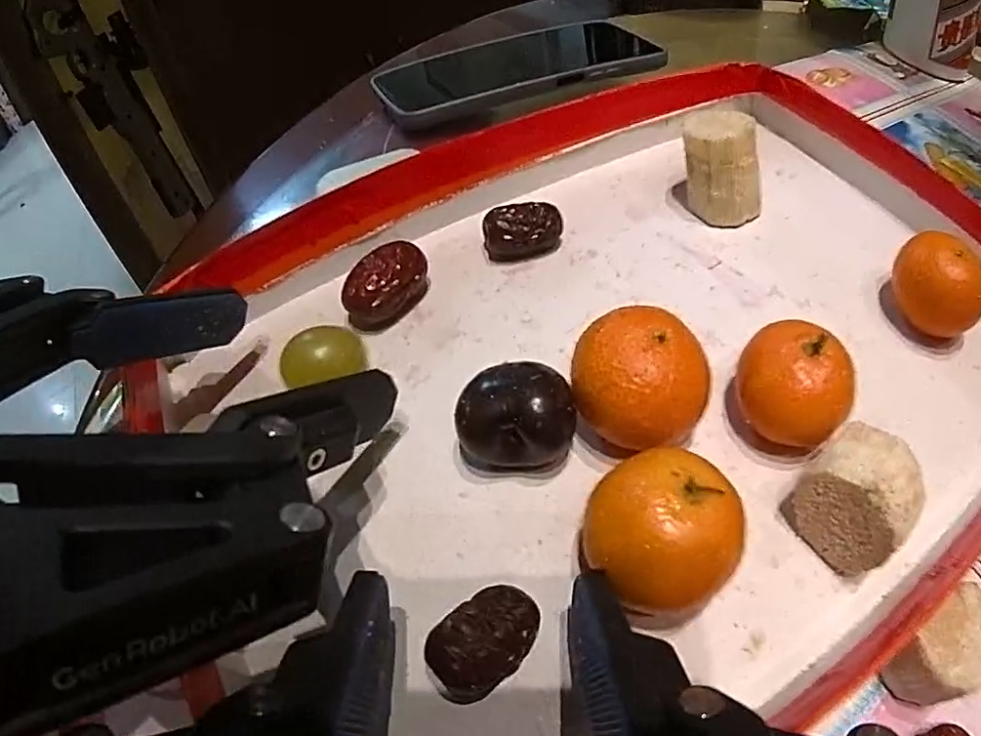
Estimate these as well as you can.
(1) From the viewpoint of someone looking back toward the camera, is the green fruit @ (323, 352) right of the dark fruit @ (512, 409)?
Solution: yes
(2) Where should a robot be, left or right of the green fruit @ (323, 352), to push it away from the side edge of the picture it's nearest?
Solution: left
(3) In a top-to-bottom list of what's in the photo, would the dark fruit @ (512, 409) be placed ahead of the dark wrinkled date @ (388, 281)?
Solution: no
